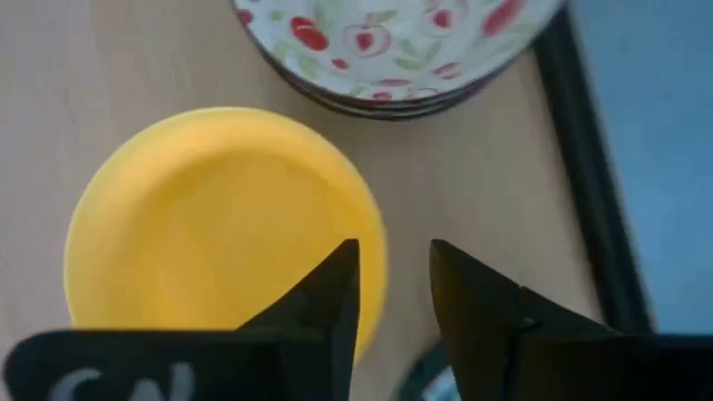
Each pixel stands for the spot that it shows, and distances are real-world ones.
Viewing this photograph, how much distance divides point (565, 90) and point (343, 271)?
0.667 ft

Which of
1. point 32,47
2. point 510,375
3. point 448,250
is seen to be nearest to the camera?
point 510,375

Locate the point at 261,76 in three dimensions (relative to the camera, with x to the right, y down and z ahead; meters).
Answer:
(-0.059, -0.072, 0.218)

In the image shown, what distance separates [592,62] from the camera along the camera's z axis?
22.3 cm

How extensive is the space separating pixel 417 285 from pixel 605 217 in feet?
0.403

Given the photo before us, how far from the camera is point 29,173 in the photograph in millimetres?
197

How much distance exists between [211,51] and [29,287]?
17.0cm

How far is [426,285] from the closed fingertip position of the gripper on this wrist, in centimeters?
11.5

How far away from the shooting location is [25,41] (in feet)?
0.643

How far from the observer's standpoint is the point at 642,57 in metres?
0.228

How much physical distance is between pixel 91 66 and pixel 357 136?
15.8 cm

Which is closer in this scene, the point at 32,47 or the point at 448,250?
the point at 448,250

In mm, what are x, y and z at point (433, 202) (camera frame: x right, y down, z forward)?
(45, 4, 215)

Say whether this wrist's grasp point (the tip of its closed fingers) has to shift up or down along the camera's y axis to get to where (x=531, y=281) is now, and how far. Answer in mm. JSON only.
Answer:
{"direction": "down", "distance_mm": 36}

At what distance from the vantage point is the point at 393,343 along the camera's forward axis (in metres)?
0.213

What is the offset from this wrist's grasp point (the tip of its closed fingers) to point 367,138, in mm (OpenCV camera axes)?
(-5, -51, 97)

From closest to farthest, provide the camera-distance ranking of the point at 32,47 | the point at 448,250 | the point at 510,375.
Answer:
1. the point at 510,375
2. the point at 448,250
3. the point at 32,47

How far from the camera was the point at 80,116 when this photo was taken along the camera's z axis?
203mm

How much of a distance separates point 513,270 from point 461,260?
155 mm

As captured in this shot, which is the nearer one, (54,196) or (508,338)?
(508,338)

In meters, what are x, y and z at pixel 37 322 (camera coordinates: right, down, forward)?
(-0.181, 0.072, 0.201)

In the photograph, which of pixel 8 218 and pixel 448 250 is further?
pixel 8 218

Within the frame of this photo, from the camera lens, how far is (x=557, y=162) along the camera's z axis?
227 millimetres

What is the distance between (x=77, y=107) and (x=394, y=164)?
0.605 ft

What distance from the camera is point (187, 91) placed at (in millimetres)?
213

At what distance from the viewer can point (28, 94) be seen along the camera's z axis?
0.642 feet

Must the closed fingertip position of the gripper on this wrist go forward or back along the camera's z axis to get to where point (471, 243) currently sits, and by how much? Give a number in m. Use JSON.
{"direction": "forward", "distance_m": 0.110}
